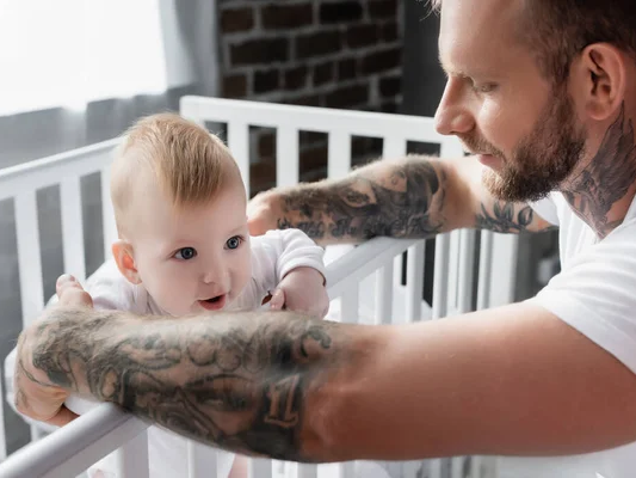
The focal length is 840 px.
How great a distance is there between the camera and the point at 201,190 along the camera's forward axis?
1.03 metres

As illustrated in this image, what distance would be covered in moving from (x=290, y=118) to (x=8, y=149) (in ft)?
1.87

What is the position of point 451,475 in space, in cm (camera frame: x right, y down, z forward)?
(27, 47, 168)

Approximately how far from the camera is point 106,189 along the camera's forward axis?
1742mm

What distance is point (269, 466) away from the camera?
1028 millimetres

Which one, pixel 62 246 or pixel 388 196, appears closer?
pixel 388 196

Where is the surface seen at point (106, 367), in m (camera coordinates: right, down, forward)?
(-0.19, 0.12, 0.78)

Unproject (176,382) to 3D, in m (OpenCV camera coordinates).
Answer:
(-0.13, 0.13, 0.76)

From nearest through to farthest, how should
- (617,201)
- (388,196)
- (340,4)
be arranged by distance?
(617,201)
(388,196)
(340,4)

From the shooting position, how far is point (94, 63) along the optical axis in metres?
1.81

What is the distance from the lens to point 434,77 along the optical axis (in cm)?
265

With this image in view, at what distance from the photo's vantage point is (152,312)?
115 centimetres

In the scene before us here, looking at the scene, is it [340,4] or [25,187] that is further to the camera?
[340,4]

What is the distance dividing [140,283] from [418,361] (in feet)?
1.64

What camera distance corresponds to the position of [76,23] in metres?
1.76

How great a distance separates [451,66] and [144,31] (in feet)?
3.60

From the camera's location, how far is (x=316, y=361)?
30.3 inches

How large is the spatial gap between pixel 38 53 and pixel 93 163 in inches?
9.9

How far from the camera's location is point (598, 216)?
3.39 ft

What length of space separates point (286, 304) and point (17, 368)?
0.35 metres

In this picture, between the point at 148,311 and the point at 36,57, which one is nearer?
the point at 148,311

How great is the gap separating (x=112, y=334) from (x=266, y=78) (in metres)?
1.51

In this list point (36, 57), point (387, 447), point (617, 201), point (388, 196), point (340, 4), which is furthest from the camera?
point (340, 4)
